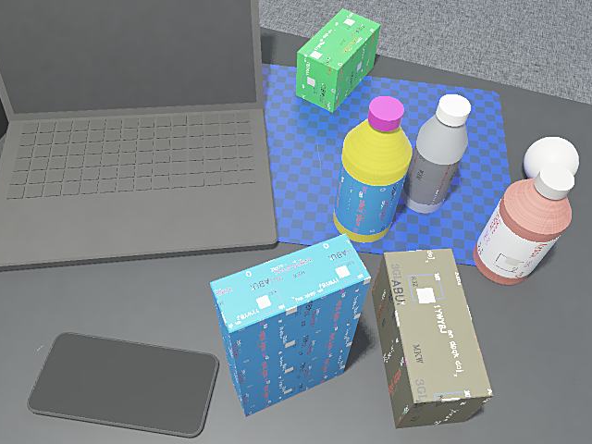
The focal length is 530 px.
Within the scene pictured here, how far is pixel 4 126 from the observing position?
29.98 inches

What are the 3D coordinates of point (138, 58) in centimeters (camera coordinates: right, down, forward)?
(-18.1, -18.7, 62.4)

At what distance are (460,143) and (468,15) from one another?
5.171ft

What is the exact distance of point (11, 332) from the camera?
515 mm

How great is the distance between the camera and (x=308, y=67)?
656 mm

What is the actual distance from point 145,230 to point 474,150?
404 millimetres

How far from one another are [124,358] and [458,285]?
12.11 inches

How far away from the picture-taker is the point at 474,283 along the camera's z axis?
555mm

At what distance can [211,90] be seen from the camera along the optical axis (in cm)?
65.3

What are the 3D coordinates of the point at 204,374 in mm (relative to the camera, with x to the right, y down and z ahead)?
(-82, 137, 488)

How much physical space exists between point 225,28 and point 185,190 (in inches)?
7.52

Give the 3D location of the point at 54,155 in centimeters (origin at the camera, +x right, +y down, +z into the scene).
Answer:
(-27.3, -7.5, 61.9)

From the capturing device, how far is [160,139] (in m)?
0.640

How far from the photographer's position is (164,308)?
20.95 inches

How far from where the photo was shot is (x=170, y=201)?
589mm

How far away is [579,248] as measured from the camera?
1.914 feet

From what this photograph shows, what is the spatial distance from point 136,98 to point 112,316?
269 mm
